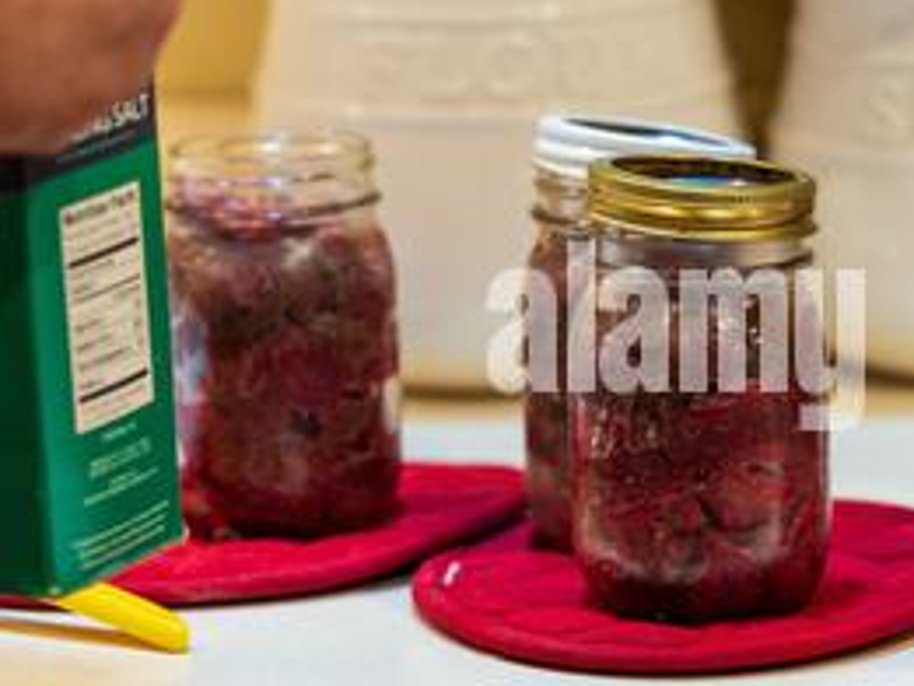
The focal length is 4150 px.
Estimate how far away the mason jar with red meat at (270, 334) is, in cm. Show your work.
Edges: (275, 132), (300, 538)
Real span ≈ 13.7 cm
Span in pixels = √((300 − 275)² + (538 − 132)²) = 407 px
Distance from the camera = focal length × real span / span in pixels = 4150 × 13.7 / 407 = 139.7 cm
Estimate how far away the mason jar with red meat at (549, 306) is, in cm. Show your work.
Edges: (729, 136), (535, 543)
Real span ≈ 15.0 cm
Span in pixels = √((729 − 535)² + (543 − 136)²) = 451 px
Distance from the camera = focal length × real span / span in pixels = 4150 × 15.0 / 451 = 138.0 cm
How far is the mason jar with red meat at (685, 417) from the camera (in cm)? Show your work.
Edges: (699, 156), (699, 622)
Real span ≈ 14.5 cm
Span in pixels = 622 − 156 = 466 px
Distance from the camera = focal length × real span / span in pixels = 4150 × 14.5 / 466 = 129.1 cm
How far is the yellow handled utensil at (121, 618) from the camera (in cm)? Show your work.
Edges: (57, 597), (187, 651)
Real span ≈ 4.5 cm
Span in pixels = √((187 − 57)² + (651 − 597)²) = 141 px
Distance from the camera = focal length × real span / span in pixels = 4150 × 4.5 / 141 = 132.4 cm
